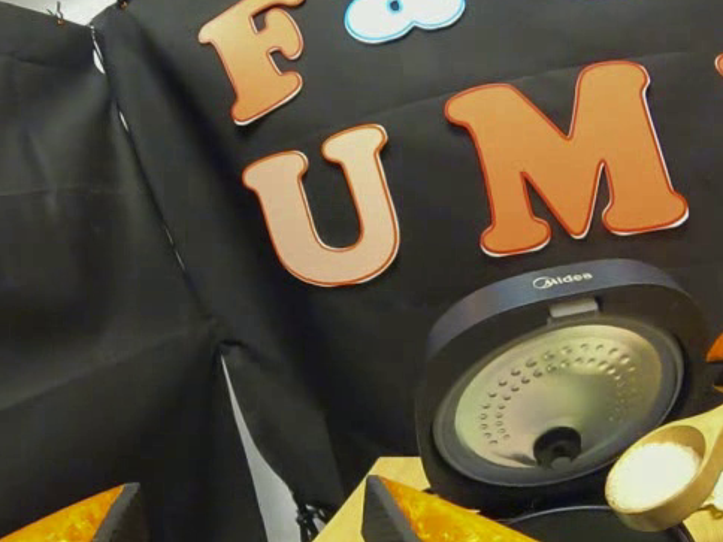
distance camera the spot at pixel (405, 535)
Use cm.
approx. 10.7 centimeters
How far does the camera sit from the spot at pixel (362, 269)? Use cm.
approx. 91.2 centimeters
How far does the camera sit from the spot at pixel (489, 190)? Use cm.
approx. 76.9 centimeters
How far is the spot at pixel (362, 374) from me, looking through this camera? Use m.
approx. 0.994 meters
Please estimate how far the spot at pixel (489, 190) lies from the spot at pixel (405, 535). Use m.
approx. 0.728 meters
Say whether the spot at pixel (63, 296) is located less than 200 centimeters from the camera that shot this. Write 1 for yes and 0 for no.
1
